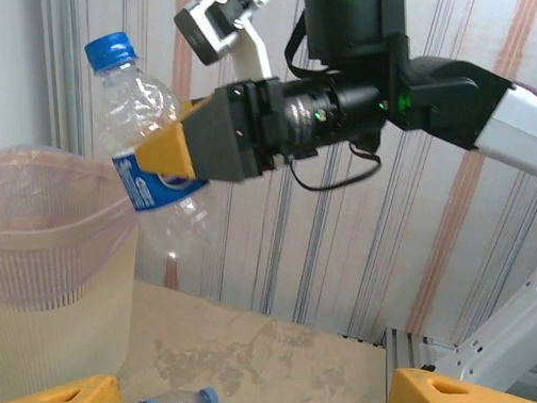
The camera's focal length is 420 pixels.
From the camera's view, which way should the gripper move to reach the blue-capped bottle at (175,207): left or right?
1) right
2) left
2) left
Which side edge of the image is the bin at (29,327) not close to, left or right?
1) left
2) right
2) right
